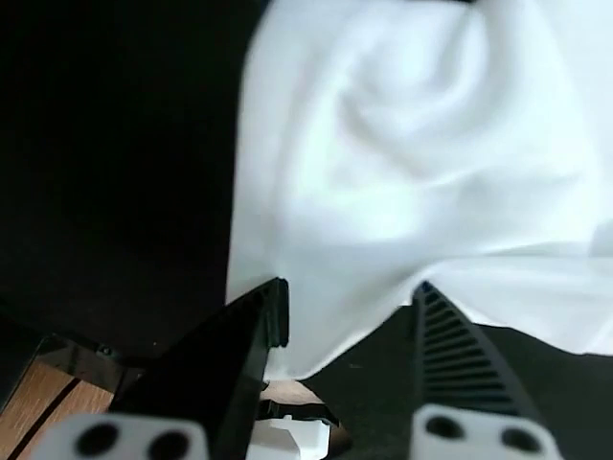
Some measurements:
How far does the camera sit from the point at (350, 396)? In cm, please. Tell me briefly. In this image, the depth of the point at (350, 396) is roughly 19.6 cm.
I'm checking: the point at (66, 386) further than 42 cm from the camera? no
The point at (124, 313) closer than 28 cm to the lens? yes
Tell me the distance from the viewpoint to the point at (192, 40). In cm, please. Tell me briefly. In this image, the depth of the point at (192, 40) is roughly 9.5 cm.
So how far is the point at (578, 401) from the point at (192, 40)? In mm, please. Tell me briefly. The distance separating the point at (578, 401) and the point at (192, 40) is roughly 194 mm.
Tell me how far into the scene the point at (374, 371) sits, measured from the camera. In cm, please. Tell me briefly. The point at (374, 371) appears at a camera distance of 17.6 cm.
